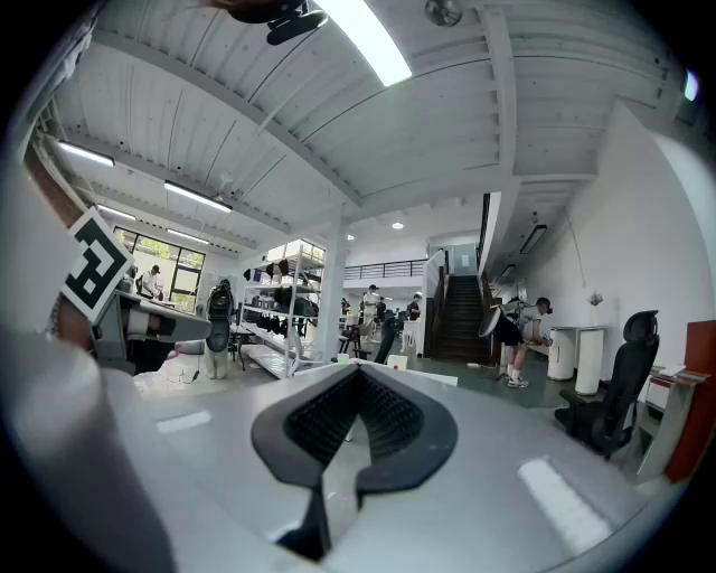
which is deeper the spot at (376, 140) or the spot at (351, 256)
the spot at (351, 256)
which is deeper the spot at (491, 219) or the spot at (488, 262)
the spot at (488, 262)
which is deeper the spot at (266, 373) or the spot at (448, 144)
the spot at (266, 373)
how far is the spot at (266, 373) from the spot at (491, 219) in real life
4.47 m
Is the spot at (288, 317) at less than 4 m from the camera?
yes
